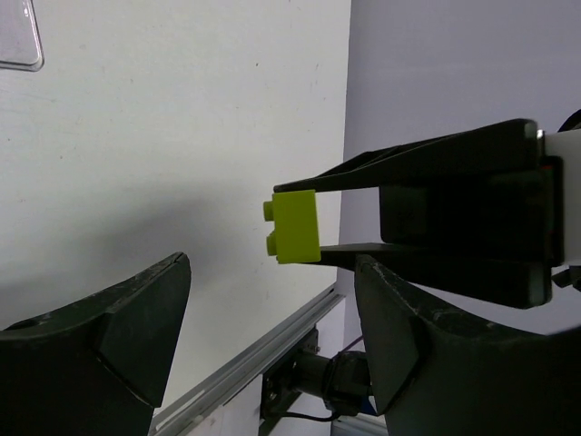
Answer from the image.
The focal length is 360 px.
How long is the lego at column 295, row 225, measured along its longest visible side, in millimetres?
around 32 millimetres
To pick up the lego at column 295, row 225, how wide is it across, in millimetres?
around 20 millimetres
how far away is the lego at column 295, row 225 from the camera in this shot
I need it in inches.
around 6.3 inches
